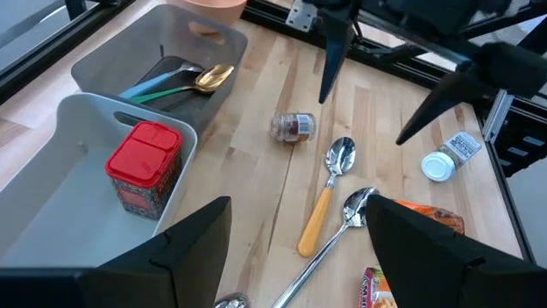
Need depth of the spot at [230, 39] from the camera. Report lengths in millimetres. ~428 millimetres
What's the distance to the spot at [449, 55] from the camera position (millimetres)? ~220 millimetres
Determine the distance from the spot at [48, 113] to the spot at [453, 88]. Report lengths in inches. ~17.2 inches
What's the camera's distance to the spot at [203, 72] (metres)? ~0.436 metres
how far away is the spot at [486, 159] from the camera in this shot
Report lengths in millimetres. ~519 millimetres
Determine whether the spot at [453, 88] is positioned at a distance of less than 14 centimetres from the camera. no
